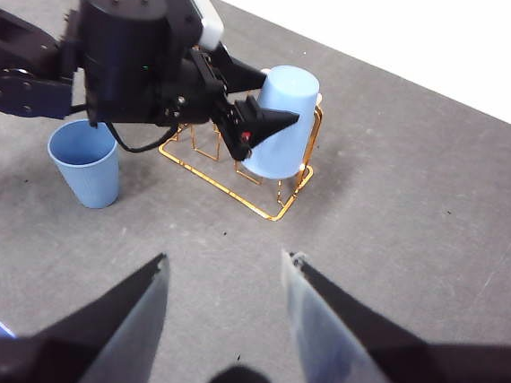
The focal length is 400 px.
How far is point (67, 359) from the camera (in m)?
0.062
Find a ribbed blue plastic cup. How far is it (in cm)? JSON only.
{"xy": [82, 150], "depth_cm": 55.5}
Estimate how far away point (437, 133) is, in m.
0.727
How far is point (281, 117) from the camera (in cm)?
38.5
